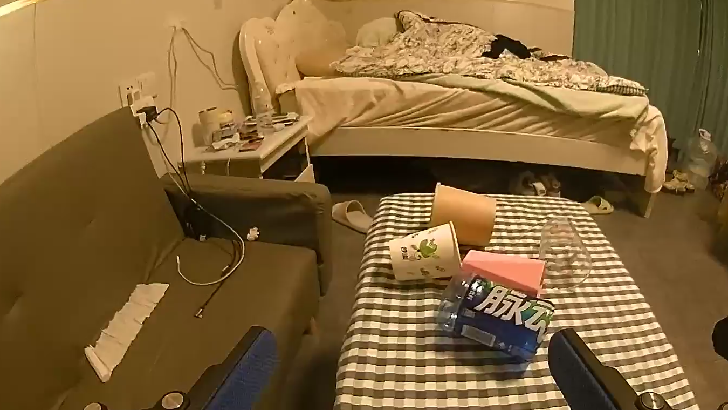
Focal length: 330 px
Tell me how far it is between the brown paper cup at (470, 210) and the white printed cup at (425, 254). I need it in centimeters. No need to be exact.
My estimate is 10 centimeters.
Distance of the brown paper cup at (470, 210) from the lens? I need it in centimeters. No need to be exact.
Approximately 44 centimeters.
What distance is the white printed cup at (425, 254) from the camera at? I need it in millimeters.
Looks like 386 millimeters.
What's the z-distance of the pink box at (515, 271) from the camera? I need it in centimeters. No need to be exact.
About 36 centimeters from the camera.
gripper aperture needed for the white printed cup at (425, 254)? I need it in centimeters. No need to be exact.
6 centimeters, roughly.
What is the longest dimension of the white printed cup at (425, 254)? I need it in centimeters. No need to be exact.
I make the white printed cup at (425, 254) about 8 centimeters.
